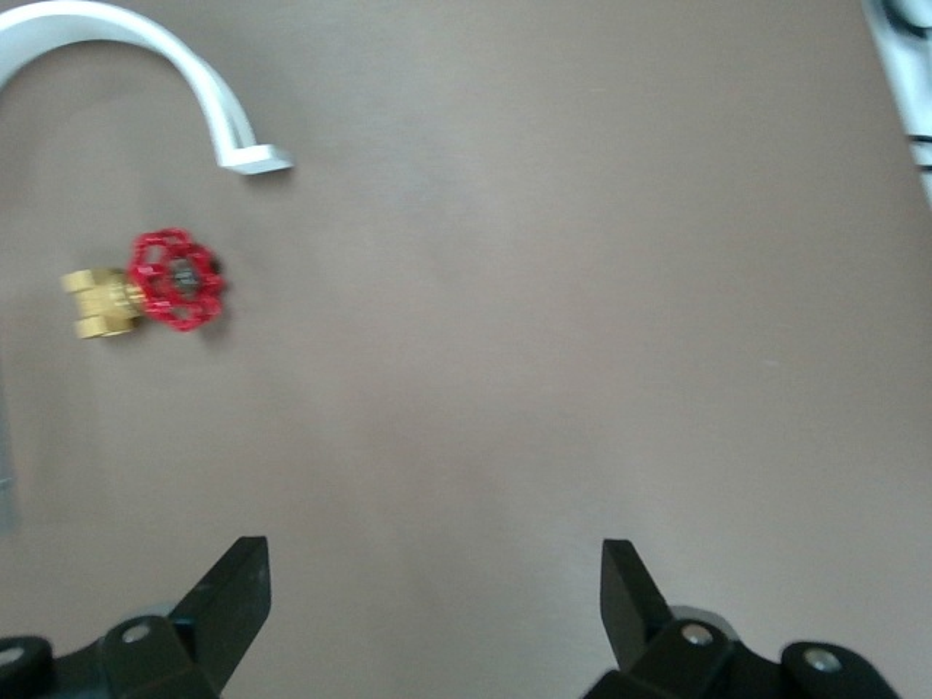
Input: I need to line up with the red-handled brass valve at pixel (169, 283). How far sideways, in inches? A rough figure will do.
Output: left by 5 inches
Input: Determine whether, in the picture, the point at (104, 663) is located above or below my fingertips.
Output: below
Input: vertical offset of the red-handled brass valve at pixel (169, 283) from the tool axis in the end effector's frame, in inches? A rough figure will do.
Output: up by 3 inches
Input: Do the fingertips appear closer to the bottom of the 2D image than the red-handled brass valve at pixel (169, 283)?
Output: yes
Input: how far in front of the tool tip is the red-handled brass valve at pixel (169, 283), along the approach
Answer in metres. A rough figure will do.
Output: 0.11 metres
